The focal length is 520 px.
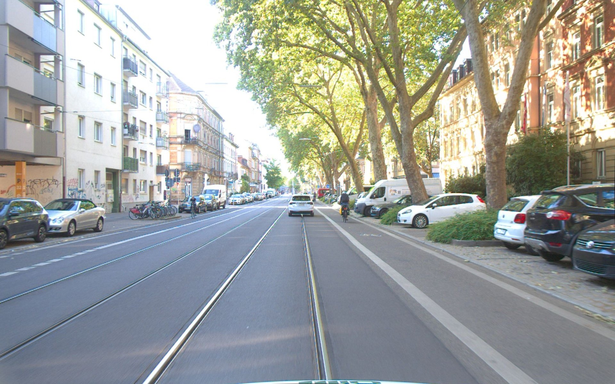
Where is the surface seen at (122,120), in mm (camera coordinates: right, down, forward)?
(-15942, -5485, 43395)

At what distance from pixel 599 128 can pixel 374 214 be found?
530 inches

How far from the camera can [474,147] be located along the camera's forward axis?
51.1 meters

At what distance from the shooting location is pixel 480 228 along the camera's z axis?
610 inches

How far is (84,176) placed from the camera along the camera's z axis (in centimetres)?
3589

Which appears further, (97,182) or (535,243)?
(97,182)

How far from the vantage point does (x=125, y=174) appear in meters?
44.7

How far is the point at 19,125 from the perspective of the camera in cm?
2498

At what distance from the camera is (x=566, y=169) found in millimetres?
28605

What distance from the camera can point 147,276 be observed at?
383 inches

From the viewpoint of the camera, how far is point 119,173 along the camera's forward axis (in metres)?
43.0

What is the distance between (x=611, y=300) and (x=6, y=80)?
25.7 meters

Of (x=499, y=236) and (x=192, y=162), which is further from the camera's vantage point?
(x=192, y=162)

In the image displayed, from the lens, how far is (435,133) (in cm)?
6582

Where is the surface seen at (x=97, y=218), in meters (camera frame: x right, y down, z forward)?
(-9.33, 1.21, 22.46)

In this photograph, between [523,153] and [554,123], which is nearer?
[523,153]

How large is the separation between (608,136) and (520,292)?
23885 mm

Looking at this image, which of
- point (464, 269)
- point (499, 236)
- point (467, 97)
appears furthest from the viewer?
point (467, 97)

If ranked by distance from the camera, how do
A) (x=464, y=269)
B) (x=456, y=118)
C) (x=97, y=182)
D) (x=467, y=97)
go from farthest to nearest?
(x=456, y=118)
(x=467, y=97)
(x=97, y=182)
(x=464, y=269)

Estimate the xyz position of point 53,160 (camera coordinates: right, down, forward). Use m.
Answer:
(-15.83, -1.68, 31.61)

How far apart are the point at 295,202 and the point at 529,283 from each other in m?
24.8

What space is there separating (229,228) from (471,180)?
26.5 meters

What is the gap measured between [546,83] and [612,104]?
26.5 feet
